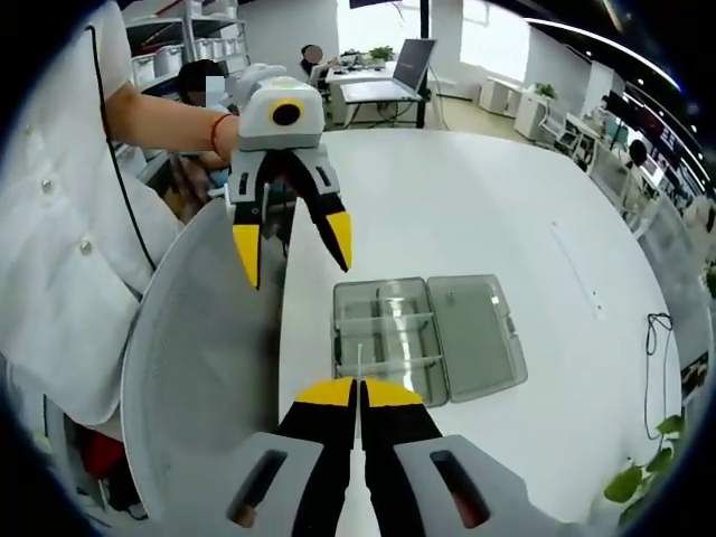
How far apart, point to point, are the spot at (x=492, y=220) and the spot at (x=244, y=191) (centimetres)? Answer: 44.3
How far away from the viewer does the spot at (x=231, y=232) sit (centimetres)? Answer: 28.3
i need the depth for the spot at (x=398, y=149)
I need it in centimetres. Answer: 58.7
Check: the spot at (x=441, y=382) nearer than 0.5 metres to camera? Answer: Yes
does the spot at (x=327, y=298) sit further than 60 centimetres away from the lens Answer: No
